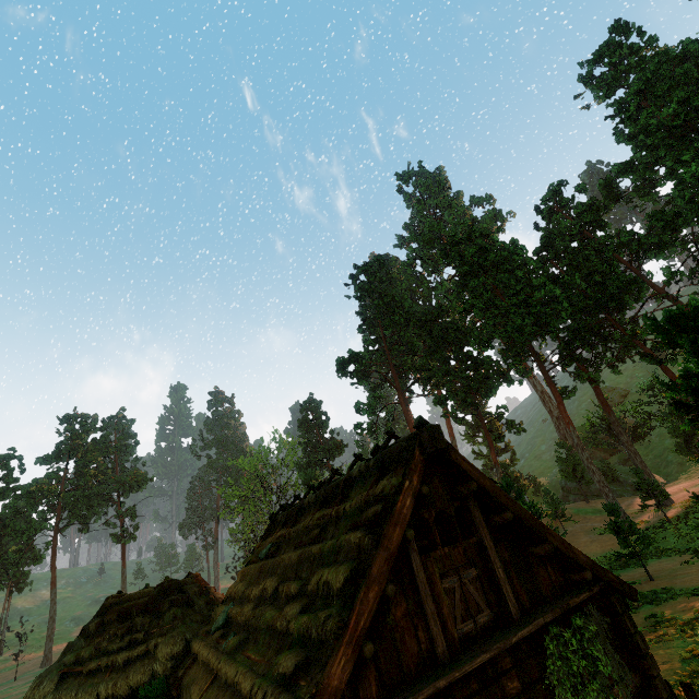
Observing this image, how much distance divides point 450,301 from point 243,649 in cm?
4552

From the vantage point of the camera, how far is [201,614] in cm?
1562

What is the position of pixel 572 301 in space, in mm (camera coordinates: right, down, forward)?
(18982, -4038, 29703)

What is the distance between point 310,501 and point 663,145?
37954 mm

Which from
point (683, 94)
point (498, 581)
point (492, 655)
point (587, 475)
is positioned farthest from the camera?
point (587, 475)

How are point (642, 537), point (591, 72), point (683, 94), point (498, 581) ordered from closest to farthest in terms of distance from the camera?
point (498, 581) < point (642, 537) < point (683, 94) < point (591, 72)

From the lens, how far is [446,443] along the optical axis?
7.84 m

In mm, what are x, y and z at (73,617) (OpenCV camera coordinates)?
(-53558, 52073, 67875)

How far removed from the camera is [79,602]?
75.3 m

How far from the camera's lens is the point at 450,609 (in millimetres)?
6875

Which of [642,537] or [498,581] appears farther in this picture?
[642,537]

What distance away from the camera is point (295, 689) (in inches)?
209

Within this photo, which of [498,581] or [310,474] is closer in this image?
[498,581]

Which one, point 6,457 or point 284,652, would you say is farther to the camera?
point 6,457

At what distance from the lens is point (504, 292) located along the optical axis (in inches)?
1340

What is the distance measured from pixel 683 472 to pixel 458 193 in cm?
4916

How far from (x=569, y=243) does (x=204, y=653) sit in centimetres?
4251

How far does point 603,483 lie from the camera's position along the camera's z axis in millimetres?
27047

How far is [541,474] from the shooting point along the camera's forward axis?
59938 mm

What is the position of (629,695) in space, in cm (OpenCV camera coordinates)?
(572, 706, 714)

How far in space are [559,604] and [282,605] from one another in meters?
6.27

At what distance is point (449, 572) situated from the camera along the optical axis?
7.27 meters

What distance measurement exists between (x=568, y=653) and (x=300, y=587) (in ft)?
18.6
